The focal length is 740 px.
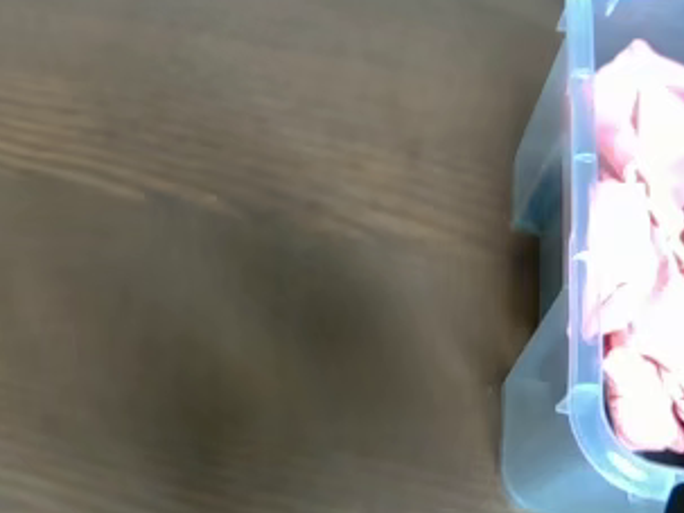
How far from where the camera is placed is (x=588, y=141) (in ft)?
1.06

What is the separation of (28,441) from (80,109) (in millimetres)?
212

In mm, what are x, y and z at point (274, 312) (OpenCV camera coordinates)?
(-38, 31, 409)

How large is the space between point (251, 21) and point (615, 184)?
0.976ft

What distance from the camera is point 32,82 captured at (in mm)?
460

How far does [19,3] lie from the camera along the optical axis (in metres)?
0.49

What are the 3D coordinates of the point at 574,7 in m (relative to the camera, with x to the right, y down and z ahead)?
(0.114, -0.122, 0.369)

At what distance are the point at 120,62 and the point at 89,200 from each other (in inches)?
4.37

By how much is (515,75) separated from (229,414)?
1.041ft

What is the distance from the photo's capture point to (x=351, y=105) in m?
0.49

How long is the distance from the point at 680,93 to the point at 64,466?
0.36m

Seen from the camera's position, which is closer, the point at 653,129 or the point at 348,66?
the point at 653,129

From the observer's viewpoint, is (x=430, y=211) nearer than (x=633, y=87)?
No

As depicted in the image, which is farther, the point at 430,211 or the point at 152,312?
the point at 430,211

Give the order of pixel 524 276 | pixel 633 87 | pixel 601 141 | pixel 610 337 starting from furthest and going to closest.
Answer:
pixel 524 276 > pixel 633 87 > pixel 601 141 > pixel 610 337

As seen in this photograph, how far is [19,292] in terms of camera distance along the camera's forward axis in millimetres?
389

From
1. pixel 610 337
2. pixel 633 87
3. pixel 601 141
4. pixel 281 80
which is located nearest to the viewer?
pixel 610 337

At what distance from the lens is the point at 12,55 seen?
469 millimetres

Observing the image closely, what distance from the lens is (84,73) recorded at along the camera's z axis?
470mm

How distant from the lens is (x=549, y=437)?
1.052 ft

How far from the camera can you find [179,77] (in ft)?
1.58

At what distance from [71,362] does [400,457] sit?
0.18m

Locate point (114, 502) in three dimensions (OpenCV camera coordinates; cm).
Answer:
(-11.0, 11.8, 34.5)
